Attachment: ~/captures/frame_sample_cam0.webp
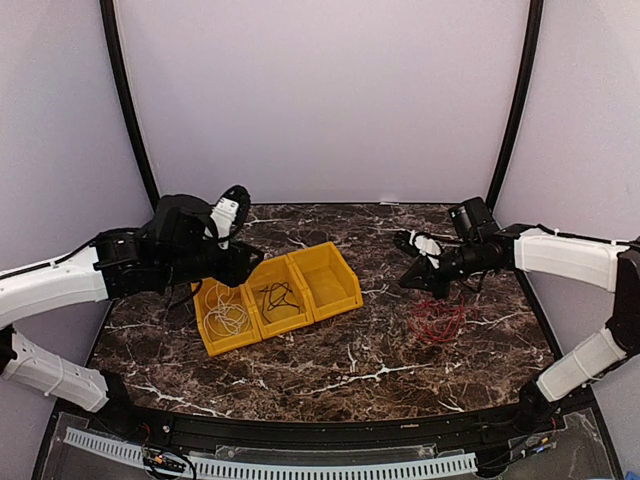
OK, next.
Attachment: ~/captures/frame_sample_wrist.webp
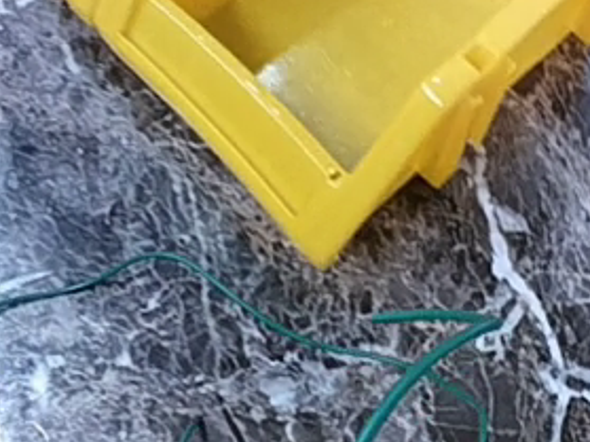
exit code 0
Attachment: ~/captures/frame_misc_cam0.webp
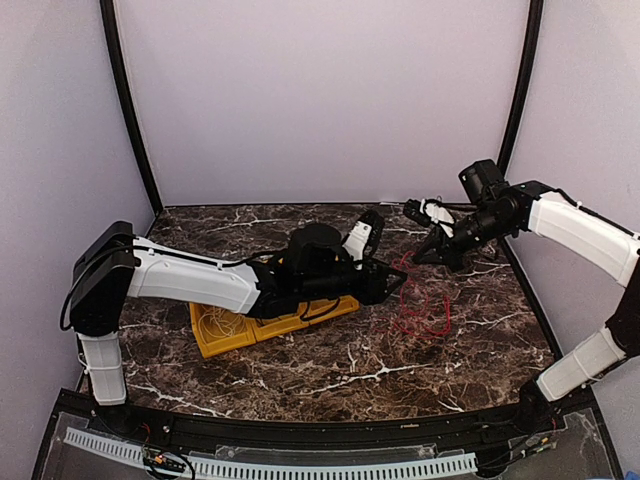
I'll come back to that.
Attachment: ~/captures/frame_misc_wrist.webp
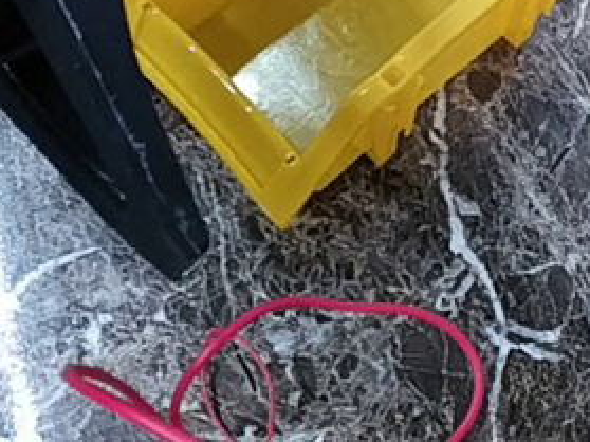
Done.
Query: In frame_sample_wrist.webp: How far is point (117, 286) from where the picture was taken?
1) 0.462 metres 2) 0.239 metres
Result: 2
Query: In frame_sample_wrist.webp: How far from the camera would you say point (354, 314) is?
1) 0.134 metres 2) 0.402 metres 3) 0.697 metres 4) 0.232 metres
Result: 4
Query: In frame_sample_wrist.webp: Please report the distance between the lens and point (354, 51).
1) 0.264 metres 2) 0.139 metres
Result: 1
